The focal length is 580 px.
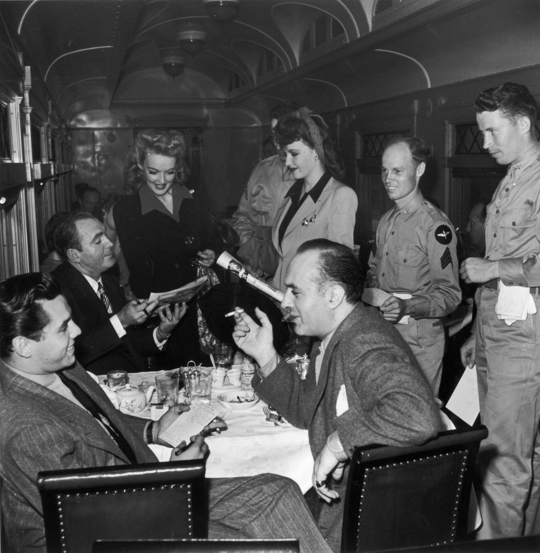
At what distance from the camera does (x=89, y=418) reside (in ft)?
5.36

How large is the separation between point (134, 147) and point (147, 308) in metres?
1.46

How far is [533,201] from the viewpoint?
2.28m

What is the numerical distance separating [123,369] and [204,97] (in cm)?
208

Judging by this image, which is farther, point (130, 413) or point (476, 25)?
point (476, 25)

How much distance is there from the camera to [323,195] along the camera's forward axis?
3342 millimetres

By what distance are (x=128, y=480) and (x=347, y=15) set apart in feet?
9.92

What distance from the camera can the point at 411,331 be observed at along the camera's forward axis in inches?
116

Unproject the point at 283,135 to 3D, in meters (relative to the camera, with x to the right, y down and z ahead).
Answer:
(0.08, -0.84, 3.43)

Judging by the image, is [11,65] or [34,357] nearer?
[34,357]

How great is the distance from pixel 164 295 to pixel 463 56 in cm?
223

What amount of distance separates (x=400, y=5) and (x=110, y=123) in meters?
2.01

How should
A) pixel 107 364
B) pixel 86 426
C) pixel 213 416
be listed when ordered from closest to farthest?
1. pixel 86 426
2. pixel 213 416
3. pixel 107 364

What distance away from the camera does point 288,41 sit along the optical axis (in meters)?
3.90

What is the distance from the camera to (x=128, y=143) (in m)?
3.93

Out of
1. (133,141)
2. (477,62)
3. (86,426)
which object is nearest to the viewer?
(86,426)

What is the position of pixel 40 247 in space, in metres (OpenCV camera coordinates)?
(-1.54, -0.20, 3.87)

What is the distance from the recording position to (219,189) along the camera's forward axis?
12.7 feet

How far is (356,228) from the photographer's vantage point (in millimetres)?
4203

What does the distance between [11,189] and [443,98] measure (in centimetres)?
262

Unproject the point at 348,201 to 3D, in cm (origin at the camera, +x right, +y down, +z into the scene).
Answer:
(45, -43, 330)

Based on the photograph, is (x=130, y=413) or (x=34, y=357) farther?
(x=130, y=413)

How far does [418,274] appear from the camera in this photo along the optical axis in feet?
9.64
